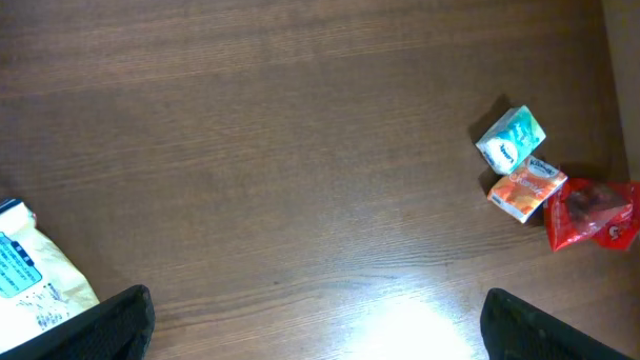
closer one? point (107,170) / point (151,323) Answer: Point (151,323)
How far apart are point (330,343) and point (107,170) in real space, point to point, in centimeters? Round it. Answer: 31 cm
What depth does the camera see point (239,55) at, in centimeters? Round it. Answer: 39 cm
Checking: how far is point (52,93) from my camera right now, in centimeters? Round it. Answer: 35 cm
Give me the range from the camera to point (15,223). (Unit: centimeters) Round it. Answer: 31 cm
How far does the camera sit from point (427,215), in centimeters? Round it. Answer: 43 cm
From the camera, how far is point (330,343), in centimeters? Round it. Answer: 40 cm
